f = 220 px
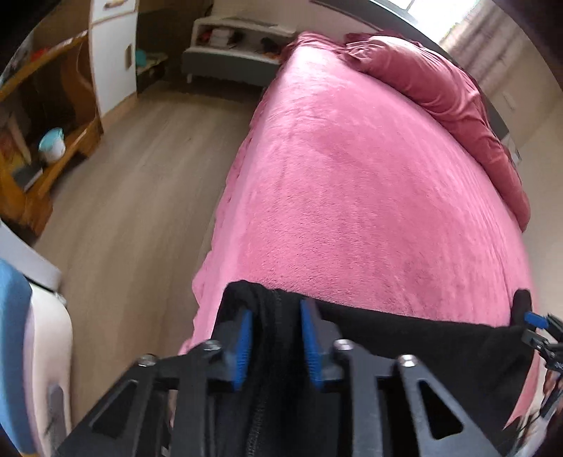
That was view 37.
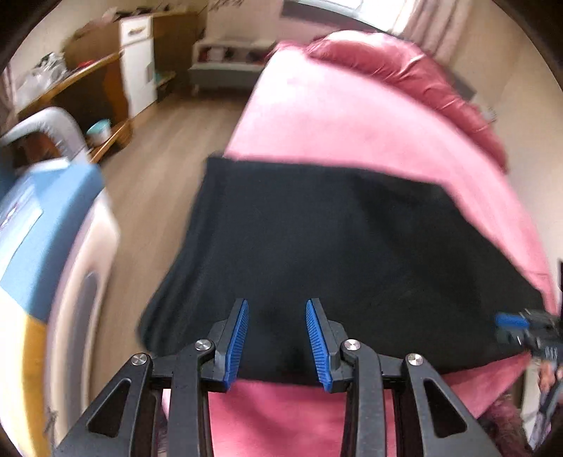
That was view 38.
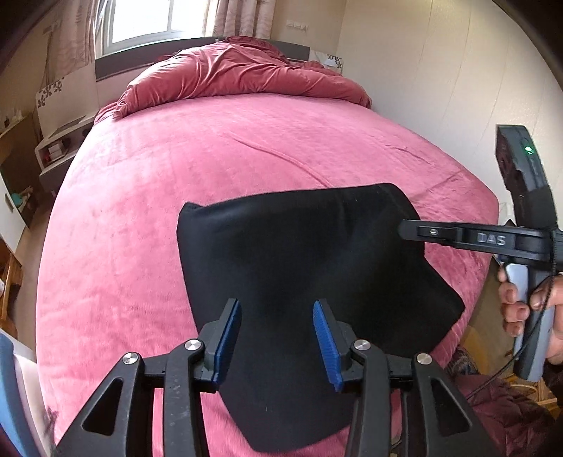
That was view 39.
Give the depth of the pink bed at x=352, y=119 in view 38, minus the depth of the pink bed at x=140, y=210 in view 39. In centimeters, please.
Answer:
5.8 cm
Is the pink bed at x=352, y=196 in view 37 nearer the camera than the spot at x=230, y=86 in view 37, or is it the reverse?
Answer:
the pink bed at x=352, y=196 in view 37
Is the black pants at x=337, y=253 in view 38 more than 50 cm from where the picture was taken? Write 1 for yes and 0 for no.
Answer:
0
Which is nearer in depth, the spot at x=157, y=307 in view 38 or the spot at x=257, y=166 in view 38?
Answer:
the spot at x=157, y=307 in view 38
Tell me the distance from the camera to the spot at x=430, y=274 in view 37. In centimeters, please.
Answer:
roughly 16.9 cm
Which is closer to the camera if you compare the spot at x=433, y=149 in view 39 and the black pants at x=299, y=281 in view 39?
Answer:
the black pants at x=299, y=281 in view 39
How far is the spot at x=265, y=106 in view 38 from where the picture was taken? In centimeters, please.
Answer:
roughly 34.1 cm
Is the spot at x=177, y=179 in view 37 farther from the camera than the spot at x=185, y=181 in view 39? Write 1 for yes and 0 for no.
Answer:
1
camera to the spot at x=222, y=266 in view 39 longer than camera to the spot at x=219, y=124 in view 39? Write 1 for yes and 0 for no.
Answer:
0
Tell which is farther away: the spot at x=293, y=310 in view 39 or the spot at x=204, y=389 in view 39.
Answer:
the spot at x=293, y=310 in view 39
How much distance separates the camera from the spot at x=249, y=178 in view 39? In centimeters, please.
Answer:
roughly 36.6 cm
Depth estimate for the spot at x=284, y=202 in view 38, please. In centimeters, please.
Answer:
roughly 20.2 cm
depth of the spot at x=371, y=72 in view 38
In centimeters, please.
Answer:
roughly 70.9 cm
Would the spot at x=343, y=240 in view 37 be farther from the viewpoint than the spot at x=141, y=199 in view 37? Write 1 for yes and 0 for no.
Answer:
0
